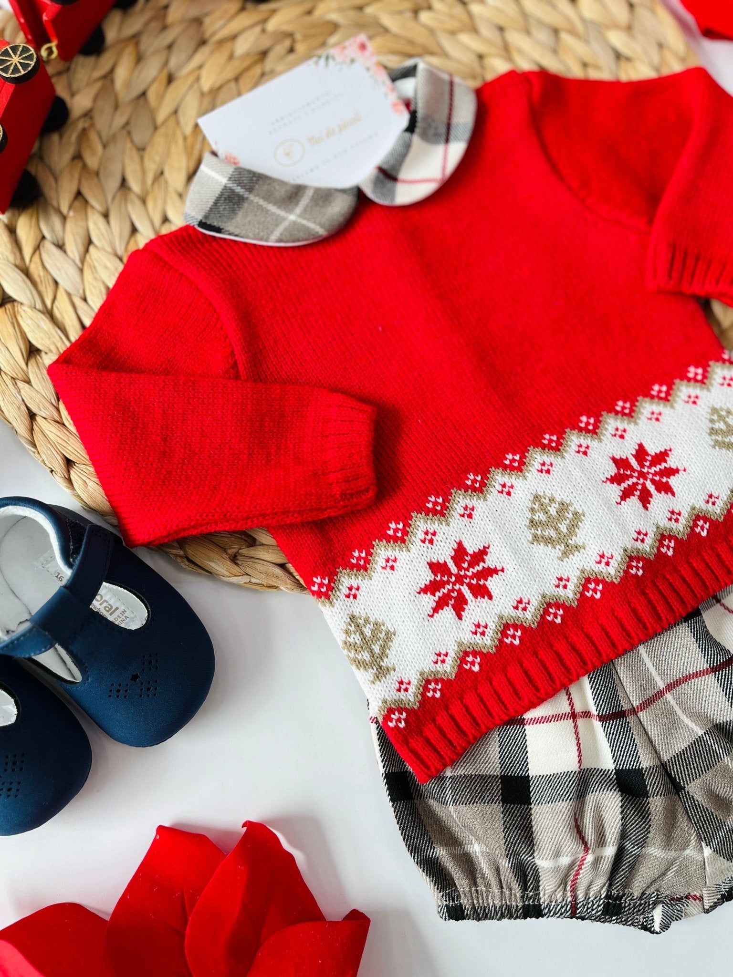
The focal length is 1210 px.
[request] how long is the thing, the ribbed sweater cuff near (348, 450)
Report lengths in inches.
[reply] 2.0
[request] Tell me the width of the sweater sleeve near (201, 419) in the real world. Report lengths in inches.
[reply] 3.6
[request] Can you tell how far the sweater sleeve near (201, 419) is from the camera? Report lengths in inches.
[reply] 21.1
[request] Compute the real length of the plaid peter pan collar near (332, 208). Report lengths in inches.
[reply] 5.5
